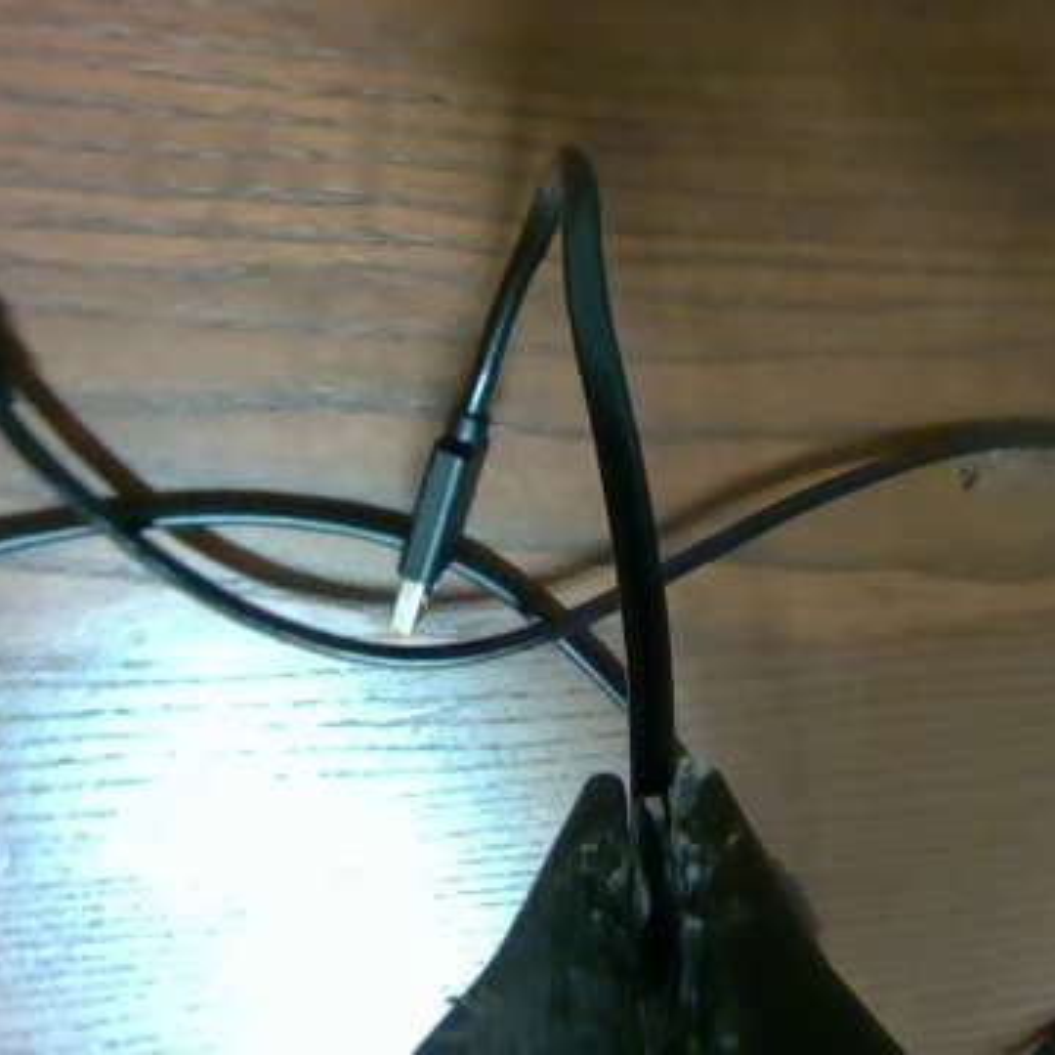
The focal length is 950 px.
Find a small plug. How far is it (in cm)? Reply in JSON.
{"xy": [452, 470], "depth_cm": 18.8}
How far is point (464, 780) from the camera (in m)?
0.209
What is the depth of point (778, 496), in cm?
20.8
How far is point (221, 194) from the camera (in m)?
0.171
